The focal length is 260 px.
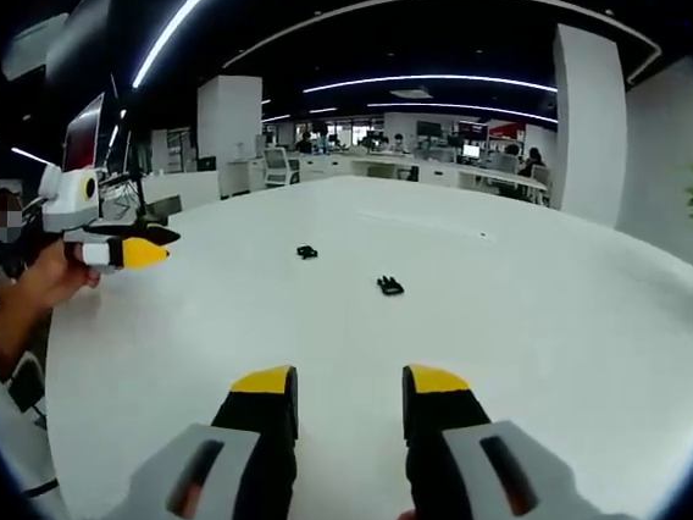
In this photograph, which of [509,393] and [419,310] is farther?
[419,310]

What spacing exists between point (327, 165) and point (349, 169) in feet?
1.001

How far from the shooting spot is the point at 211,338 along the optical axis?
18.7 cm

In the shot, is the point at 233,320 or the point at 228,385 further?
the point at 233,320

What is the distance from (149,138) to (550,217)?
22.733 feet

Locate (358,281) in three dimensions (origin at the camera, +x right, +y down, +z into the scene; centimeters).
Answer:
(1.2, 2.3, 27.7)

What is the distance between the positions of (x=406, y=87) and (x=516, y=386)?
6.342 m

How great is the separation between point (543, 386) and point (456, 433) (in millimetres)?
140

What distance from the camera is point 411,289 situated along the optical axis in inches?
10.17

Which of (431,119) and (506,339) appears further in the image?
(431,119)

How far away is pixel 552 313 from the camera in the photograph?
20.4cm

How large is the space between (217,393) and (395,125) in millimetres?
6144

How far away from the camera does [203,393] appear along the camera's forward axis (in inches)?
5.37

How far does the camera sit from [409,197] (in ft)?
2.289

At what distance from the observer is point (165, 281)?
0.270 metres

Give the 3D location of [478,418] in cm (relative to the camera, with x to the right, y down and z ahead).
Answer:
(4.1, 5.0, 6.2)

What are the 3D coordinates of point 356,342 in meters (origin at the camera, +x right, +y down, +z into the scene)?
(0.008, 0.063, 0.190)

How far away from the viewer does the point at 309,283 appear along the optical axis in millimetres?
271

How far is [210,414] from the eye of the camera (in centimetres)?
12.3

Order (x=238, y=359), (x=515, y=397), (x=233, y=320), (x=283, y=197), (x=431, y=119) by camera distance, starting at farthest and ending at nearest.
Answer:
(x=431, y=119) > (x=283, y=197) > (x=233, y=320) > (x=238, y=359) > (x=515, y=397)

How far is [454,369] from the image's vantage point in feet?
0.524

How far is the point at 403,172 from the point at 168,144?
538.0 cm

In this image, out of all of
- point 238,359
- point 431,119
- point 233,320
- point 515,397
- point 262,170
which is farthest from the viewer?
point 431,119
